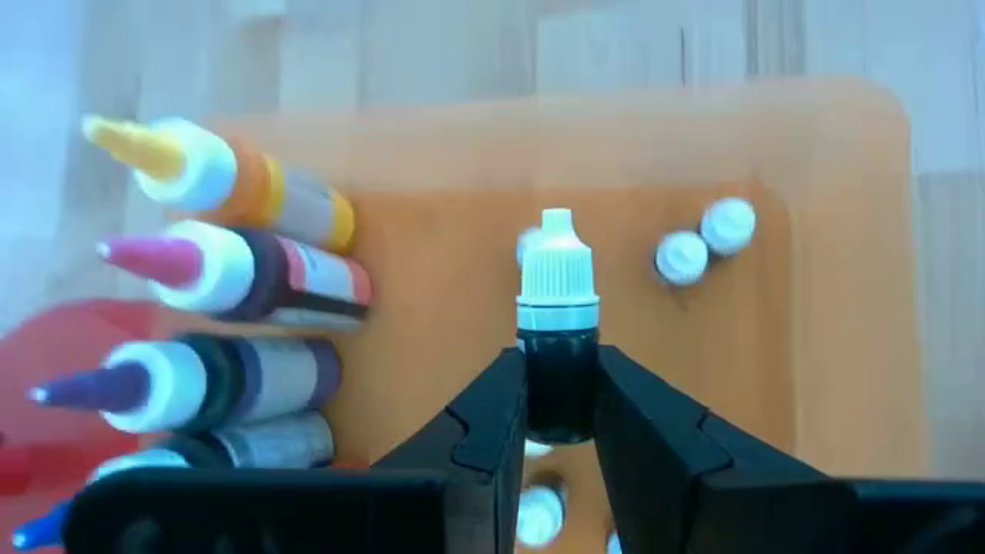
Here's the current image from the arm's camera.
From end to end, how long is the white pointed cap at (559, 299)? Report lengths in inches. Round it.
I'd guess 1 inch.
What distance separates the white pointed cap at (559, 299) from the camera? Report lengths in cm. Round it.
10 centimetres or so.
